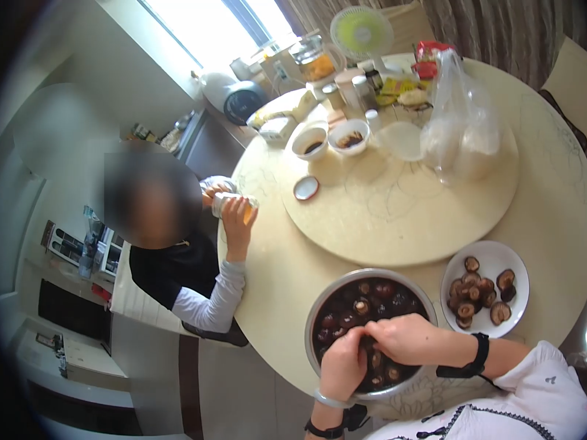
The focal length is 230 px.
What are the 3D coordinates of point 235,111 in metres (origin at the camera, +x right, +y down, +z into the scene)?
(-0.325, -0.582, 1.097)

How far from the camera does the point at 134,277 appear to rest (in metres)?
0.560

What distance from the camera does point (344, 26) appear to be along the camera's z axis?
519mm

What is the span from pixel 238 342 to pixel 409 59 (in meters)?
1.361

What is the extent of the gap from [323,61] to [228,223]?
0.716 metres

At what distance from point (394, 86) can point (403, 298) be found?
0.615 m

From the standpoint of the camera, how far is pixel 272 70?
1.044m

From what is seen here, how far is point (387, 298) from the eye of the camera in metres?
0.344

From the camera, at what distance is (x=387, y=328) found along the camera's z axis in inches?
11.26

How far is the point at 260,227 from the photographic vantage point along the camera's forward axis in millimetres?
663

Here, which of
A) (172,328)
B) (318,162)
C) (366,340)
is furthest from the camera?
(172,328)

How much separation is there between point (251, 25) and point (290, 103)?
3.537 ft

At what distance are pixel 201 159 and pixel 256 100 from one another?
0.432m

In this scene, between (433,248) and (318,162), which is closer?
(433,248)

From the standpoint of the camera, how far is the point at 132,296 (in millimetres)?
823

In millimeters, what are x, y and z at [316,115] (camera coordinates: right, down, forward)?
(74, -360, 711)

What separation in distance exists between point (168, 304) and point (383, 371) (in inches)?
24.14

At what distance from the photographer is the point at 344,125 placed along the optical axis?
55.3 centimetres

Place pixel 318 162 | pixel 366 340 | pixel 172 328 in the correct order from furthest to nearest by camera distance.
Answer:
pixel 172 328 > pixel 318 162 > pixel 366 340

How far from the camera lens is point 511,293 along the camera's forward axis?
0.244 metres

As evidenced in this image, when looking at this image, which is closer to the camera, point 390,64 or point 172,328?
point 390,64

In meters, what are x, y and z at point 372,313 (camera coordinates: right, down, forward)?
(0.133, 0.161, 0.346)
